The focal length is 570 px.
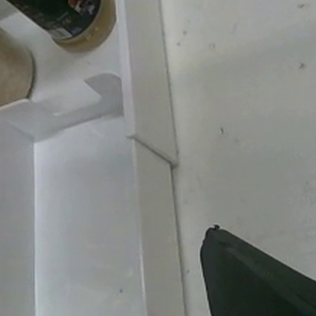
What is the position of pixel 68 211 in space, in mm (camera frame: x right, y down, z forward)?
(-46, 27, 288)

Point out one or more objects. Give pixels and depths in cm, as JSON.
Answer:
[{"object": "tray", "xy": [143, 80], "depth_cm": 25.9}]

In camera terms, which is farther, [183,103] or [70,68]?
[70,68]

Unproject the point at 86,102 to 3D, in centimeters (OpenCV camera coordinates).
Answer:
(-3.6, -2.8, 28.7)

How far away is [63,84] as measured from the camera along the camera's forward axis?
1.042ft

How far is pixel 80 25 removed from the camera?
0.979 feet

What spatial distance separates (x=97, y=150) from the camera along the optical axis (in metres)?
0.292

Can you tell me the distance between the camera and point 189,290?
25.0 cm

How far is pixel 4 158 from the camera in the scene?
285 millimetres

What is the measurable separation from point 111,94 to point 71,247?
0.254 feet

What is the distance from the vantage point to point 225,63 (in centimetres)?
28.0

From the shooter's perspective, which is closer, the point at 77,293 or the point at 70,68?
the point at 77,293

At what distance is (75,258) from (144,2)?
13.0cm

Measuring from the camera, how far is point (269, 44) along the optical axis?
0.898ft

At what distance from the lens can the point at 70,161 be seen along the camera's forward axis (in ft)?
0.976

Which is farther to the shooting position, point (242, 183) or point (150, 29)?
point (150, 29)

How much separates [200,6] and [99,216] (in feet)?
0.384
